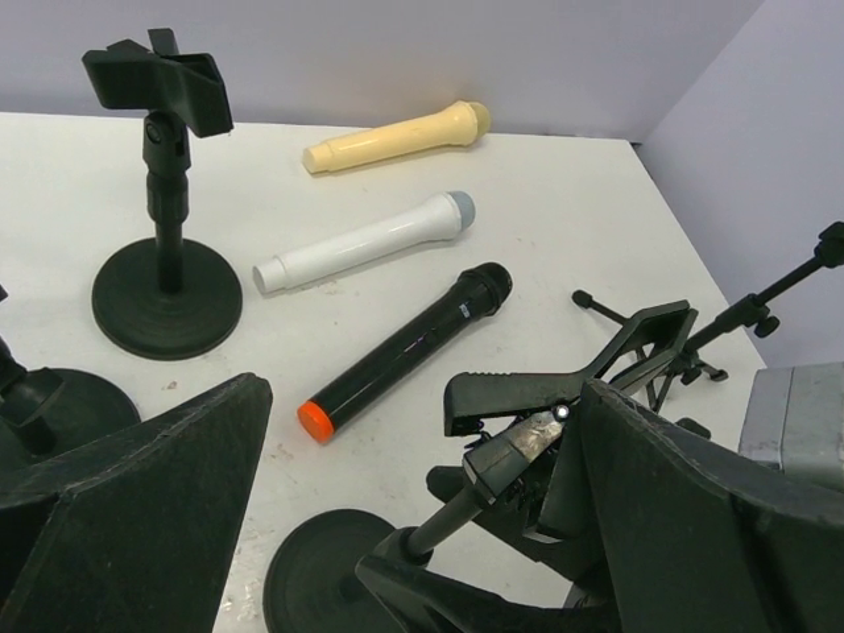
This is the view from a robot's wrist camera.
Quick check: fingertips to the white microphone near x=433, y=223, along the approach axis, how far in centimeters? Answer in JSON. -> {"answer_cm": 35.1}
